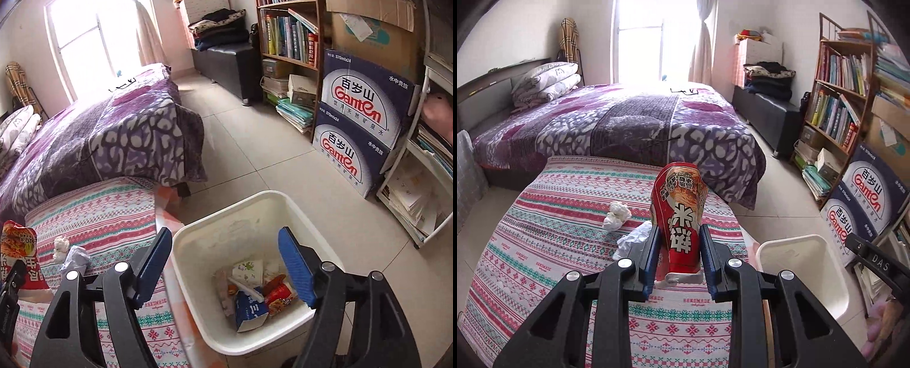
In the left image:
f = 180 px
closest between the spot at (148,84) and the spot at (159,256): the spot at (159,256)
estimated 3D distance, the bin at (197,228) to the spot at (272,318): 28.5 cm
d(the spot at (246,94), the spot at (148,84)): 62.1 cm
